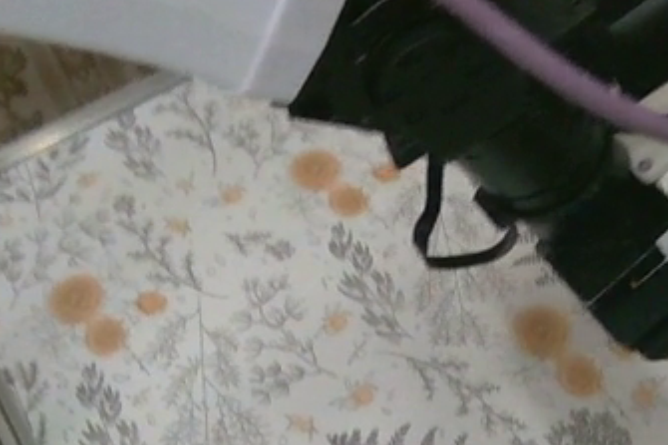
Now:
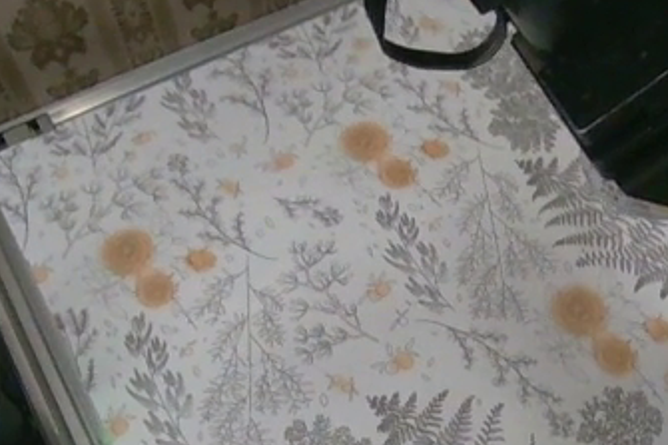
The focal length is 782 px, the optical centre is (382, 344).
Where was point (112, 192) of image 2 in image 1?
[58, 238]
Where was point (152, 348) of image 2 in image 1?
[105, 398]
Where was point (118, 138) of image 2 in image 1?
[63, 182]
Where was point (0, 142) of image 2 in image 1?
out of view
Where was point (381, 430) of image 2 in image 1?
out of view
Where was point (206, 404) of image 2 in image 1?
out of view
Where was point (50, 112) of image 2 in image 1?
out of view
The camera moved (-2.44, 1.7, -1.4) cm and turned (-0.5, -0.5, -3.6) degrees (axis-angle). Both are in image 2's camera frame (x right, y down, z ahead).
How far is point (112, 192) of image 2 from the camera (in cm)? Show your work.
Match in image 1: (58, 238)
Lens distortion: small
Corrected for the turn = (58, 238) rotated by (0.5, 0.5, 3.6) degrees = (73, 212)
Disparity in x = 73 - 112 = -39 px
Pixels from centre = 73 - 382 = -309 px
Depth = (focal length * move right - pixels from centre * move ahead) / disparity = (782 * (-2.44) - (-309) * (-1.4)) / (-39) = (-1908.08 - 432.6) / (-39) = -2340.68 / (-39) = 60.0 cm
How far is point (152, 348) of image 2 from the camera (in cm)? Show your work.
Match in image 1: (105, 398)
Lens distortion: small
Corrected for the turn = (105, 398) rotated by (0.5, 0.5, 3.6) degrees = (110, 374)
Disparity in x = 110 - 152 = -42 px
Pixels from centre = 110 - 382 = -272 px
Depth = (focal length * move right - pixels from centre * move ahead) / disparity = (782 * (-2.44) - (-272) * (-1.4)) / (-42) = (-1908.08 - 380.8) / (-42) = -2288.88 / (-42) = 54.5 cm
